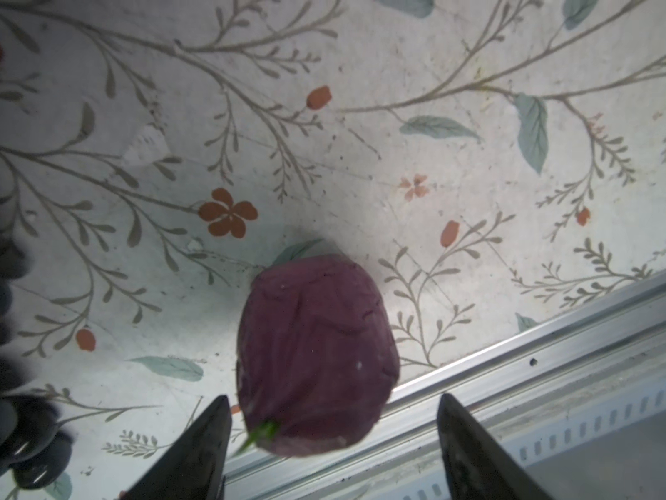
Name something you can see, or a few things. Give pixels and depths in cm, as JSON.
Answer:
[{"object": "aluminium rail", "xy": [538, 368], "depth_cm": 16.5}, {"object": "purple ball", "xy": [316, 350], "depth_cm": 7.0}]

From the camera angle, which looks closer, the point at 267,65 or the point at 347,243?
the point at 267,65

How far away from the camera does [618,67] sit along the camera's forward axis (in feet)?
0.324

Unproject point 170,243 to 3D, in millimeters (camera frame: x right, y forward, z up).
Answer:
(-59, 102, 2)

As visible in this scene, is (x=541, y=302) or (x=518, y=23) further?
(x=541, y=302)

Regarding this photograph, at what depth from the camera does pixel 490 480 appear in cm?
6.4

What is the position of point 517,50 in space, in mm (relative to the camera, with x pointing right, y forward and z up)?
(60, 92, 61)

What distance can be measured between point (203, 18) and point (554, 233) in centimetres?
15.1

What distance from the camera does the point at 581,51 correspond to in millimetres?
95

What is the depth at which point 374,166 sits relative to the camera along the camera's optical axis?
10.1cm

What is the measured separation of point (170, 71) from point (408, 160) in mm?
80

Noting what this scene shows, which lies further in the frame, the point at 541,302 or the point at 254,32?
the point at 541,302

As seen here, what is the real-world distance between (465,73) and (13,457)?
212 mm

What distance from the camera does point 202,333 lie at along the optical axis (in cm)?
11.9

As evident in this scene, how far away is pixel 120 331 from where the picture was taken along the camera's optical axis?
0.372 feet

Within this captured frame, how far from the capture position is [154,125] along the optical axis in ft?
0.283

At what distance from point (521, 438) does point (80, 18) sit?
28.5 cm

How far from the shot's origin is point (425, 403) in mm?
163
